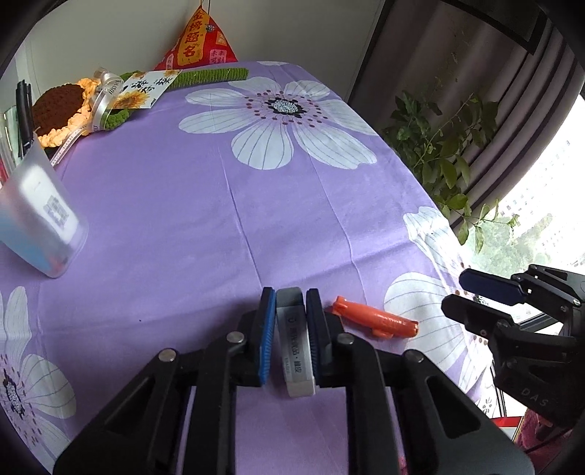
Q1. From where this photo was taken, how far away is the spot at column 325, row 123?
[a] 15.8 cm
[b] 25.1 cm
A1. b

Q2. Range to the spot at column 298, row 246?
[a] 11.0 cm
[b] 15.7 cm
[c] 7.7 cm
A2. b

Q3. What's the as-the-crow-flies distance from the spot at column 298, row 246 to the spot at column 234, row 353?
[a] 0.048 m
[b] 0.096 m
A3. b

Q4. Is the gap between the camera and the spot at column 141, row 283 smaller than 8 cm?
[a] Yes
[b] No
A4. b

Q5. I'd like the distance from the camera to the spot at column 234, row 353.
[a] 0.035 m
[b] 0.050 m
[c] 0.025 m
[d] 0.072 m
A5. d

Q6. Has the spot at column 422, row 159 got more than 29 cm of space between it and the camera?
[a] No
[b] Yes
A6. b

